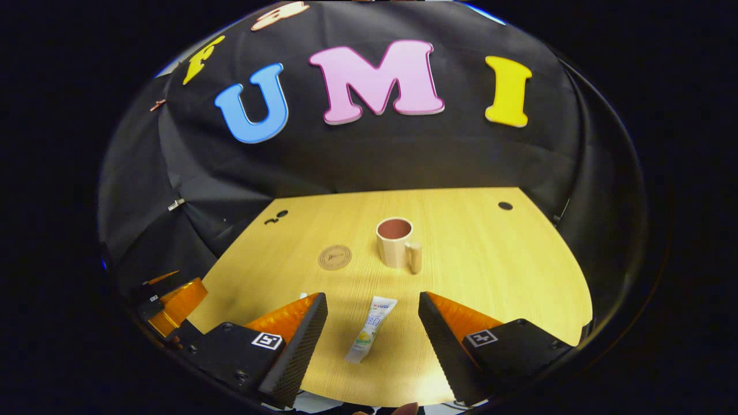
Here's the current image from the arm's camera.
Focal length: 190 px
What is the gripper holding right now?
The gripper isn't holding anything; its jaws are open.

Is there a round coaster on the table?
Yes, left of the mug.

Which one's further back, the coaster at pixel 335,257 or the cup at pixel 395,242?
coaster

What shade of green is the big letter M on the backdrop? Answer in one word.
Pink

